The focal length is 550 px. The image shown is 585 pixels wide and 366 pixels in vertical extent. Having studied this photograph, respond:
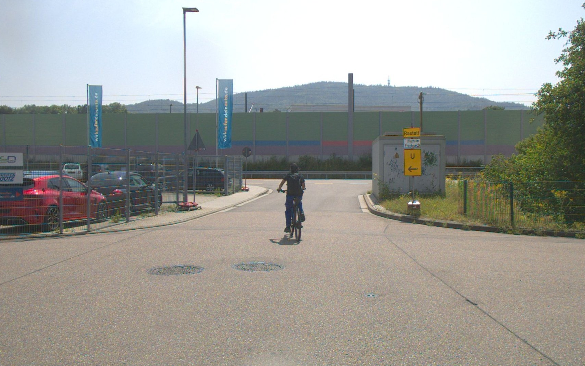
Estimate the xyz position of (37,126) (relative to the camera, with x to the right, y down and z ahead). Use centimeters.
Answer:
(-2994, -629, 6490)

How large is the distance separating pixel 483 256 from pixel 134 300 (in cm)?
648

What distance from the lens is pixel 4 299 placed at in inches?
248

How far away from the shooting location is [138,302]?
6391 millimetres

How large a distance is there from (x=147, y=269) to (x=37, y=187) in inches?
279

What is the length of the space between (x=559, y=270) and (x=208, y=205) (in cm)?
1655

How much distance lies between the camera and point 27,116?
65.0m

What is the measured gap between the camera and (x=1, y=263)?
29.8 ft

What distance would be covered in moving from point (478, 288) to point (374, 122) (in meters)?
53.6

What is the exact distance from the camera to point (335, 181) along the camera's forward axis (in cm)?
4745

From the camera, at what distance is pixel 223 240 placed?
39.1 feet

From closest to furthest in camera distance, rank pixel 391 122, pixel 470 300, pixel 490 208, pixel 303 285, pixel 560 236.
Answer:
pixel 470 300 → pixel 303 285 → pixel 560 236 → pixel 490 208 → pixel 391 122

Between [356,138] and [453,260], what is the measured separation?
51253 mm

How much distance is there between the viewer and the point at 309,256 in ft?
31.9

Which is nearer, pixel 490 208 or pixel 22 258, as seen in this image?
pixel 22 258

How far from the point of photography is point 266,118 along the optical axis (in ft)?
201

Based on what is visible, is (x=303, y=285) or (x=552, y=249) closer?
(x=303, y=285)

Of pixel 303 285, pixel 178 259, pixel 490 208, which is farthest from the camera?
pixel 490 208

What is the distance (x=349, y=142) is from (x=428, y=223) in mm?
44228

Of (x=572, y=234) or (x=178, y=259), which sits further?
(x=572, y=234)

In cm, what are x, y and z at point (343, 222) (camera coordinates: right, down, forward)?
(148, 112, 1617)

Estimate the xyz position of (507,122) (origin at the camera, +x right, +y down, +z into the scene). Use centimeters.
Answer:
(2278, -612, 5817)

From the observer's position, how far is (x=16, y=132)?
213ft
